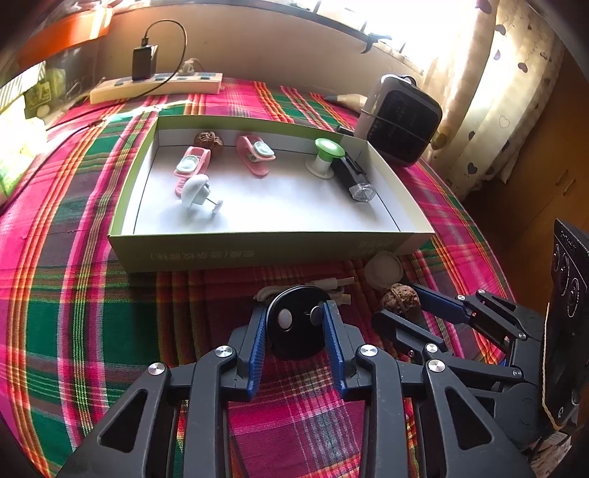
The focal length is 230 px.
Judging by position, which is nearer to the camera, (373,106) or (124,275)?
(124,275)

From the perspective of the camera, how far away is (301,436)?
92 millimetres

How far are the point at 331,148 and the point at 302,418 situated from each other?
0.225 meters

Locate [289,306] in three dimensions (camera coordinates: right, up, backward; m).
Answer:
(-0.002, -0.029, -0.113)

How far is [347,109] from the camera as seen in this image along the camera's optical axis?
0.446 meters

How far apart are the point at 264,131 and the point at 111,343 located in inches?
8.71

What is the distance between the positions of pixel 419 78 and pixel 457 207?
491mm

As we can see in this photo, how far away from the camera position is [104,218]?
124 millimetres

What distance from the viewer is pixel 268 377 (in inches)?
4.26

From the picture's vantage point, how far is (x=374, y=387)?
60 mm

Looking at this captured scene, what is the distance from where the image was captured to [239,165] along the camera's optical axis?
0.196 meters

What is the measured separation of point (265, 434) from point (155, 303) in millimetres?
93

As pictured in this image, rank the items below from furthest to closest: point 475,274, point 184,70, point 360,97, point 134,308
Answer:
1. point 360,97
2. point 184,70
3. point 475,274
4. point 134,308

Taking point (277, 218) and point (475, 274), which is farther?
point (475, 274)

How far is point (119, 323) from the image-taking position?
95 mm

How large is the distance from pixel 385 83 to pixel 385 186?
157 millimetres

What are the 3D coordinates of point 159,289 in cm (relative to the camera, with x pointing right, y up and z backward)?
(-7.9, -2.3, -11.4)

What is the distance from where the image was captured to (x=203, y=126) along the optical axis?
182 millimetres

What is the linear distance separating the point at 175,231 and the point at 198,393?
0.112 m

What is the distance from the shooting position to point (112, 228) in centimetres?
8.6

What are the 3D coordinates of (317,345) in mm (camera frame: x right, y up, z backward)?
(12, -52, -116)

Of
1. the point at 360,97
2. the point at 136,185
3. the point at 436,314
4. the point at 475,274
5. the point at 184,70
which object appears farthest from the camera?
the point at 360,97

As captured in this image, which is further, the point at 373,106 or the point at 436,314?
the point at 373,106
